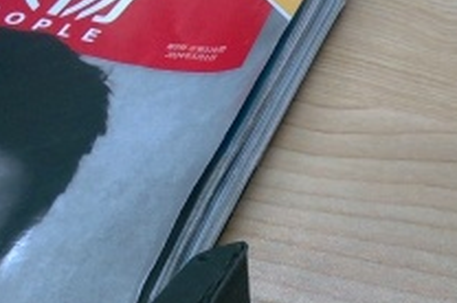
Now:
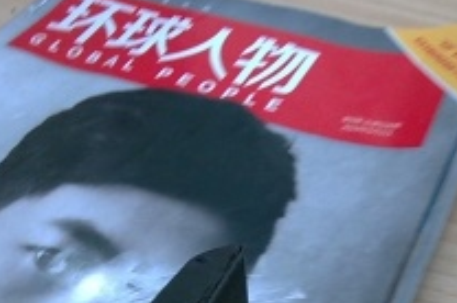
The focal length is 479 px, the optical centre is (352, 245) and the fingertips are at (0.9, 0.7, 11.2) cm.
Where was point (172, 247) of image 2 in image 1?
out of view
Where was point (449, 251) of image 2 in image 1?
[274, 178]
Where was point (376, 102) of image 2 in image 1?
[203, 27]
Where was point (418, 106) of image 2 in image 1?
[244, 27]
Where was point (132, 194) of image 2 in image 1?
out of view
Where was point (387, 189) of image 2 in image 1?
[202, 115]
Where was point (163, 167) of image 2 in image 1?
out of view
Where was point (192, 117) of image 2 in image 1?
out of view
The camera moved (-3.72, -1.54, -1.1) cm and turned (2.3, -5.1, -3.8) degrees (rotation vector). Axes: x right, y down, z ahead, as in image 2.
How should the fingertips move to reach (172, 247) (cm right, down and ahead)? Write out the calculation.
Match in image 1: out of view, so can't triangulate
Depth ≈ 14.0 cm
Right of the camera = (x − centre x) × depth / focal length = (172 − 352) × 14.0 / 479 = -5.3 cm
Down from the camera = (y − centre y) × depth / focal length = (247 − 245) × 14.0 / 479 = 0.1 cm
Offset = (right, down, depth) − fingertips = (-5.3, 0.1, 14.0) − (0.9, 0.7, 11.2) = (-6.2, -0.6, 2.8) cm
Is that point where the fingertips would close? no
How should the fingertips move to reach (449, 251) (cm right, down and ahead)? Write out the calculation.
Match in image 1: (274, 178)
Lens distortion: small
With the camera's turn undone = (274, 178) rotated by (-2.3, 5.1, 3.8) degrees = (321, 195)
Shift in x = 321 − 449 = -128 px
Pixels from centre = 321 − 352 = -31 px
Depth = (focal length × move right − pixels from centre × move ahead) / shift = (479 × (-3.72) − (-31) × (-1.1)) / (-128) = (-1781.88 − 34.1) / (-128) = -1815.98 / (-128) = 14.2 cm
Right of the camera = (x − centre x) × depth / focal length = (449 − 352) × 14.2 / 479 = 2.9 cm
Down from the camera = (y − centre y) × depth / focal length = (251 − 245) × 14.2 / 479 = 0.2 cm
Offset = (right, down, depth) − fingertips = (2.9, 0.2, 14.2) − (0.9, 0.7, 11.2) = (2.0, -0.5, 3.0) cm
Is that point where the fingertips would close? no
